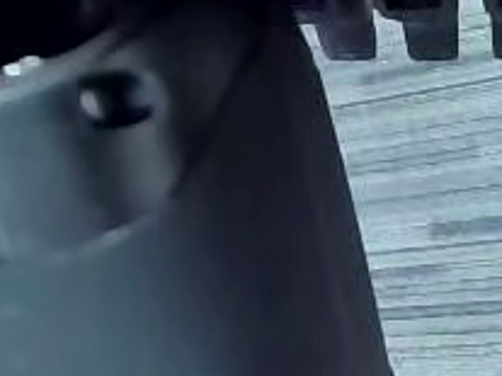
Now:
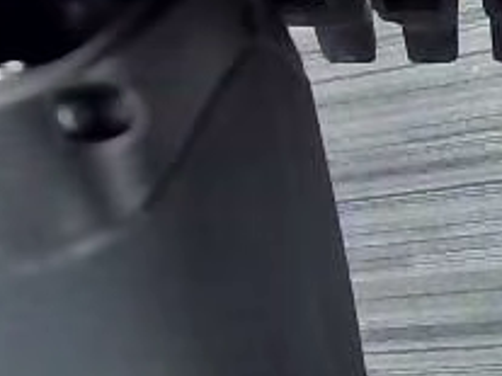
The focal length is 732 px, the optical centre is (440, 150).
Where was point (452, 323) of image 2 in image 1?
out of view
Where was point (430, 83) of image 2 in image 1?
out of view
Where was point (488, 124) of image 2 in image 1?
out of view
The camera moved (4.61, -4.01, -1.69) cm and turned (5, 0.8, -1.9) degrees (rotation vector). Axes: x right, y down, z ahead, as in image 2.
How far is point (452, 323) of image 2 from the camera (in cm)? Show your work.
In image 1: out of view, so can't triangulate
Depth by eye ~ 61.1 cm
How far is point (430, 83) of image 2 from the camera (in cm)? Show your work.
In image 1: out of view, so can't triangulate
Depth by eye ~ 65.0 cm
